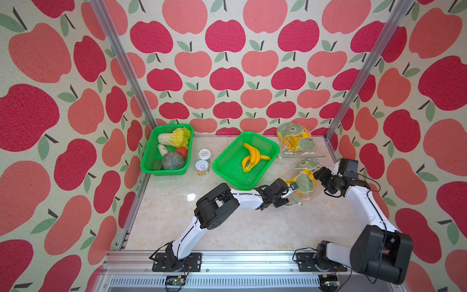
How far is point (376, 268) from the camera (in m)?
0.417
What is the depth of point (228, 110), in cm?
112.1
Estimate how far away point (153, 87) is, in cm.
99.8
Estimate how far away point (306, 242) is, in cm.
80.8
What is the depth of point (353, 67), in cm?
91.2
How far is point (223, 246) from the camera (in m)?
0.797
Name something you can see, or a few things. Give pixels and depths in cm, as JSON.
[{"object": "napa cabbage toy", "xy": [180, 137], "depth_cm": 108.6}, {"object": "green basket with vegetables", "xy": [168, 150], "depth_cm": 111.1}, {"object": "red tomato toy", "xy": [181, 150], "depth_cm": 106.6}, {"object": "green pepper toy", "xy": [157, 164], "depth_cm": 101.5}, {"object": "pull-tab tin can", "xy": [202, 166], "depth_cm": 100.8}, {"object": "white lidded cup", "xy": [204, 154], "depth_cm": 104.8}]
